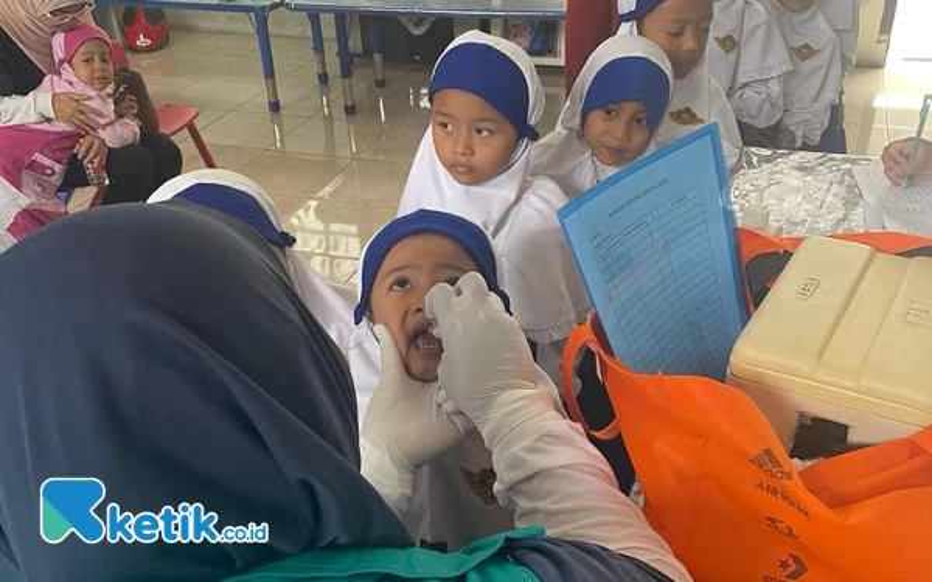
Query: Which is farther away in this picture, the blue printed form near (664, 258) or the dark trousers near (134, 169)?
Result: dark trousers
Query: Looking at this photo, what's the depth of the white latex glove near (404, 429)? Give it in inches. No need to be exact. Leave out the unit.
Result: 60
